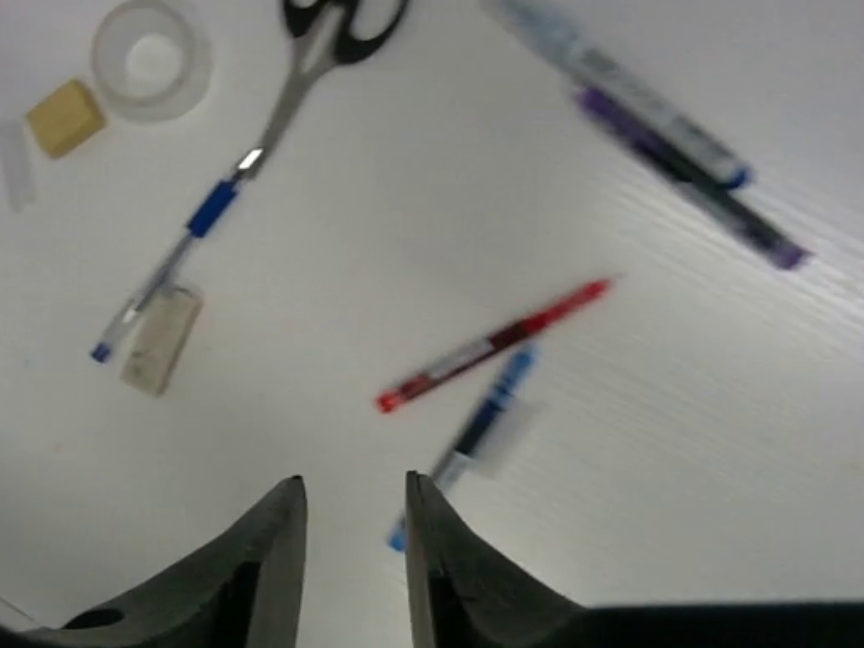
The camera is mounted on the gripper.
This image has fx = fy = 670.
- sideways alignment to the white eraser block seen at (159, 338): left: 10.3 cm
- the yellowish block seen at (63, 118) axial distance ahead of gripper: 23.0 cm
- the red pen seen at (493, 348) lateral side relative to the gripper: right
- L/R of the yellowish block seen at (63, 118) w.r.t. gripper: left
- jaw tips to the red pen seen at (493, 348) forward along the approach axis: 13.0 cm
